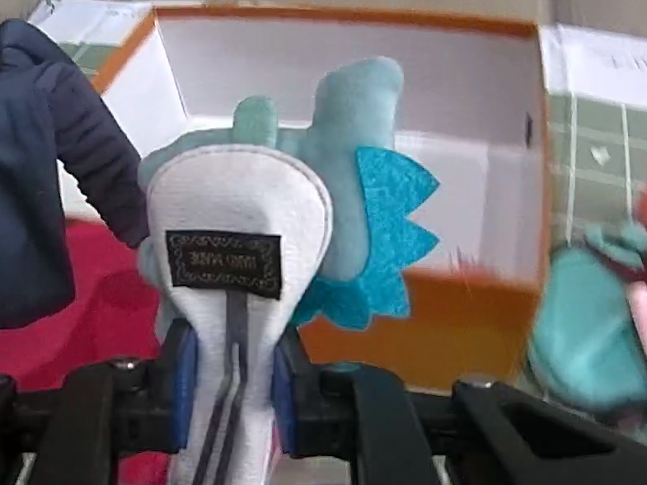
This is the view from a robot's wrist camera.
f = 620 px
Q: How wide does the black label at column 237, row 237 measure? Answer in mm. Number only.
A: 13
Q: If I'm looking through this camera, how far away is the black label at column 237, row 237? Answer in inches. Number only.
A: 5.1
